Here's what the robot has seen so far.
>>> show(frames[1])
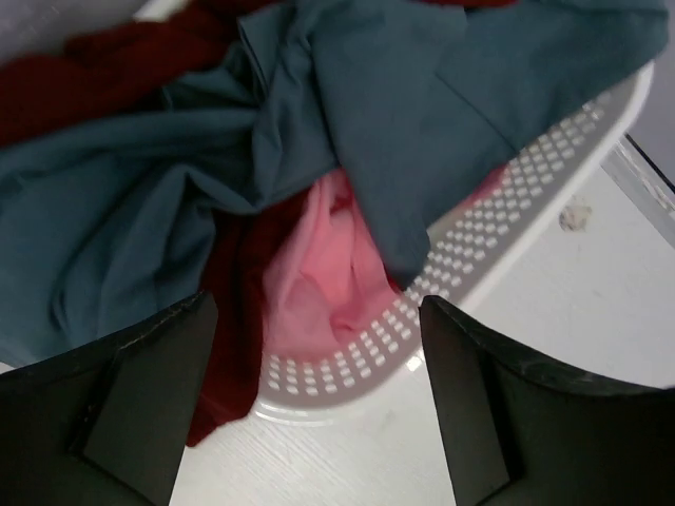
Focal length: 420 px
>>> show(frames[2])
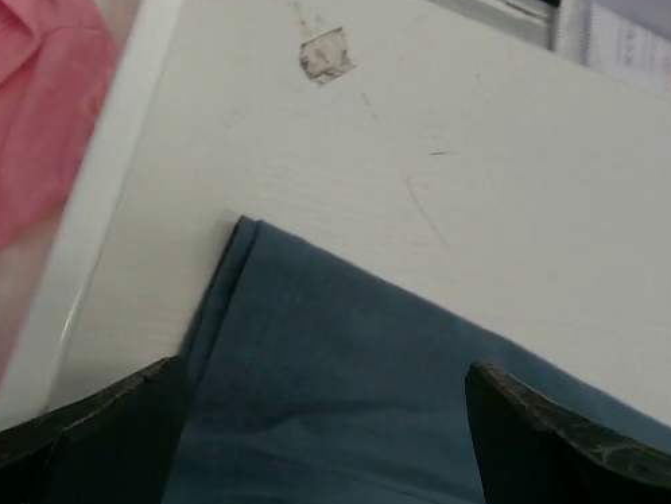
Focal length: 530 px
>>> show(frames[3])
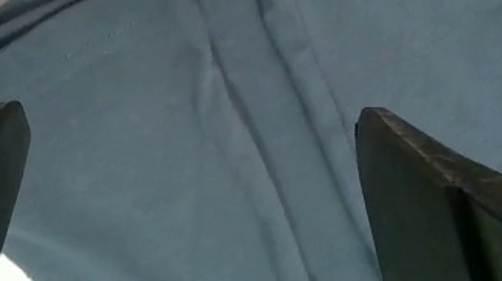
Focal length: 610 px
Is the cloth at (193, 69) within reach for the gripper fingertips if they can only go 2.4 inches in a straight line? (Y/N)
N
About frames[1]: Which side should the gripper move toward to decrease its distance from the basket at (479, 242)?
right
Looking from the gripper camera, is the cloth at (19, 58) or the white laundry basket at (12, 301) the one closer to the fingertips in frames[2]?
the white laundry basket
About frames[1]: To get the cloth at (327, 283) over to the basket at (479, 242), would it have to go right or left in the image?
right
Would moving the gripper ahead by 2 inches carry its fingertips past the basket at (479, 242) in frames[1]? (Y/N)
N
